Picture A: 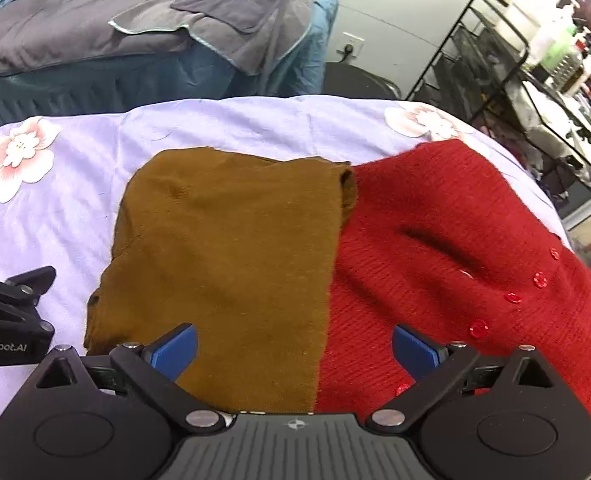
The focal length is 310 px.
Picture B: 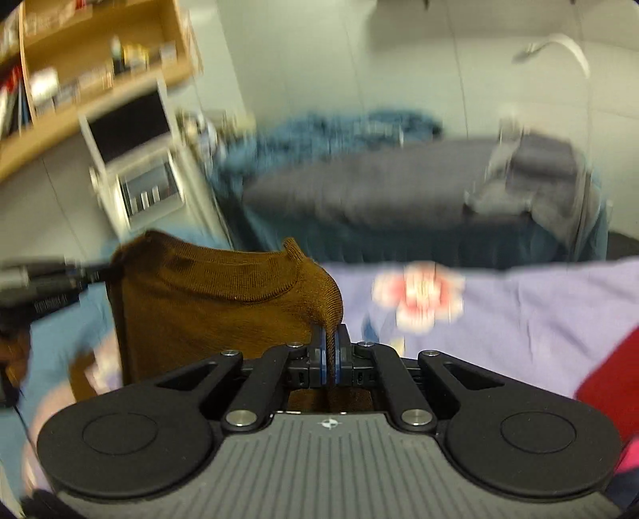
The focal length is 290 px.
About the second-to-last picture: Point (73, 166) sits 31.0cm from the camera.
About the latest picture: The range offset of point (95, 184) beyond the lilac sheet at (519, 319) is 45.8cm.
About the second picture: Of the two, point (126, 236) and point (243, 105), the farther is point (243, 105).
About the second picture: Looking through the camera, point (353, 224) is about 97.0cm away.
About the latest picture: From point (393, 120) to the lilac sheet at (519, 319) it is 118.8cm.
